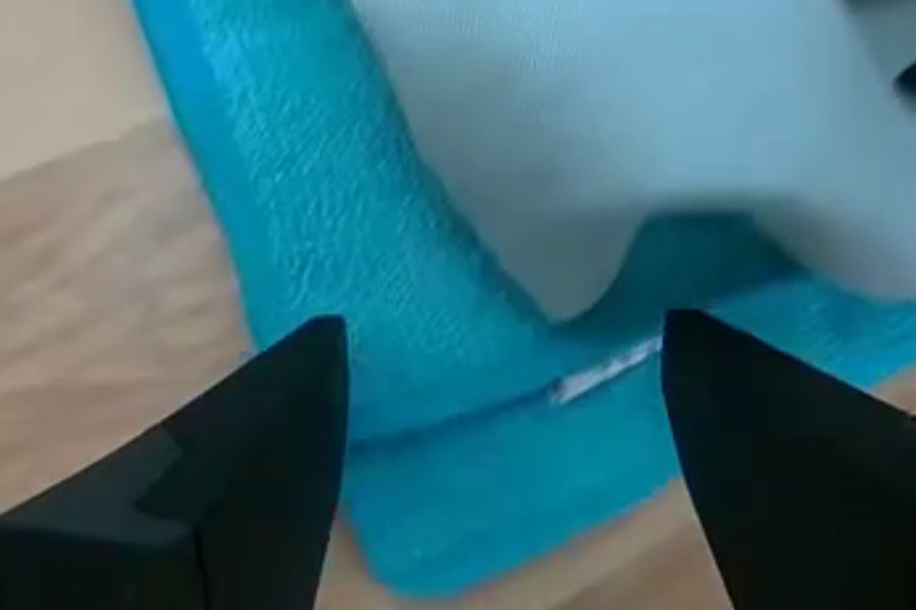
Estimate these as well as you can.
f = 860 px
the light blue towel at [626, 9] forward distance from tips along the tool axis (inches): 1.2
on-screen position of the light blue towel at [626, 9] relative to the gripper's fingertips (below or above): above
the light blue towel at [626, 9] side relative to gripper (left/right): right
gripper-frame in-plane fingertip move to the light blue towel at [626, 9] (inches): right: 0.8, then up: 1.5
